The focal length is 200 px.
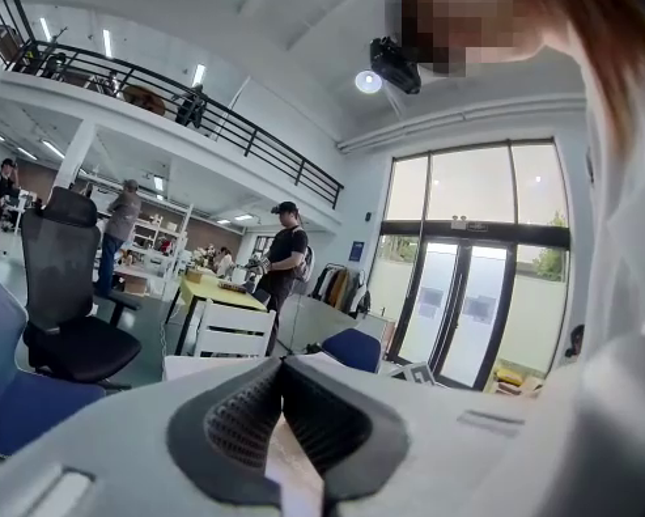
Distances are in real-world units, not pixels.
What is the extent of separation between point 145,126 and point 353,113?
503.7 cm

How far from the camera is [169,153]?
231.6cm

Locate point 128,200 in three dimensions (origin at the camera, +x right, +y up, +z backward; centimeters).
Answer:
(-239.2, 76.4, -170.8)

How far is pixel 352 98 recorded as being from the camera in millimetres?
4406

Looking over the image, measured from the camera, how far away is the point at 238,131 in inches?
128.30

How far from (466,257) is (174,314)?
473.5 cm

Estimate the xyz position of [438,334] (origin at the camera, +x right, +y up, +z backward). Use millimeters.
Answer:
(2020, -1261, -3129)

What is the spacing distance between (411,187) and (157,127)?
4.89 metres

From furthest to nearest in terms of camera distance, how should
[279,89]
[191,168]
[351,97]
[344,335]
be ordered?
[351,97], [279,89], [191,168], [344,335]

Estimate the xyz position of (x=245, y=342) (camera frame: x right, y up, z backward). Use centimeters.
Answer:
(-36.9, -41.8, -87.4)

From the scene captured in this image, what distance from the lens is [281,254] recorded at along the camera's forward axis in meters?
1.93

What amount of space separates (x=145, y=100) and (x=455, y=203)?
19.503ft

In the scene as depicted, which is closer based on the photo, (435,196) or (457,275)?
(457,275)

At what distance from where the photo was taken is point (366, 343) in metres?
1.27

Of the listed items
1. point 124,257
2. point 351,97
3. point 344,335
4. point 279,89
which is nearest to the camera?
point 344,335

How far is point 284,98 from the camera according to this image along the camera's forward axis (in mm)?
3790

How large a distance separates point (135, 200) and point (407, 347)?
488.6cm

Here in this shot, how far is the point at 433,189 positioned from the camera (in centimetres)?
384.1

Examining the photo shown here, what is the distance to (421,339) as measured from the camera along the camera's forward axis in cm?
328.7

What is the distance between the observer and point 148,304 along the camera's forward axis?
2263mm

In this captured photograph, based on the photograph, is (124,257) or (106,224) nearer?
(106,224)

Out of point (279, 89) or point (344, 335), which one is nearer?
point (344, 335)

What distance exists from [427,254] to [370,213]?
59.41 inches
